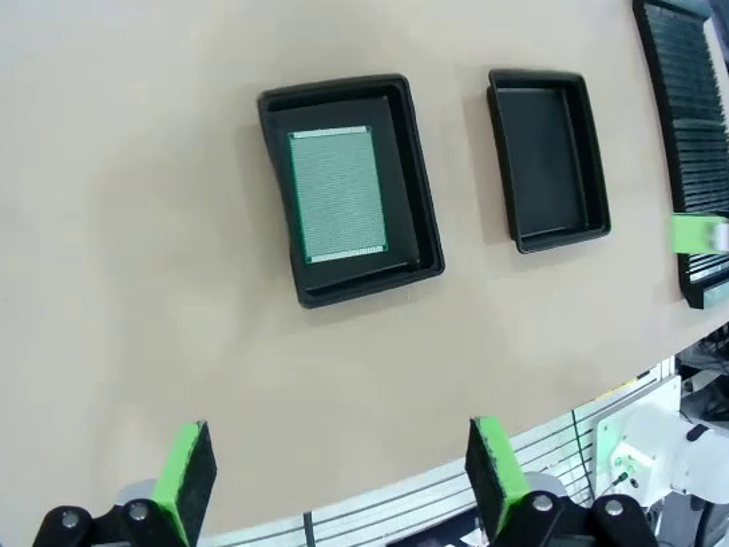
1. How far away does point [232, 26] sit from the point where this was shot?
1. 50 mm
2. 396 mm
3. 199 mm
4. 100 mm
2
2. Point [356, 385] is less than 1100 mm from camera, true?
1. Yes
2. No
1
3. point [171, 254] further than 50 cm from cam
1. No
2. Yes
1
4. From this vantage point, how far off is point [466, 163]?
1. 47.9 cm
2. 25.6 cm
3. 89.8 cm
1
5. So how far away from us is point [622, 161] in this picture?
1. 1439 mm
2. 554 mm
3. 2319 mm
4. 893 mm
2
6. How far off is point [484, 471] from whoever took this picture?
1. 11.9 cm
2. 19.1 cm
1
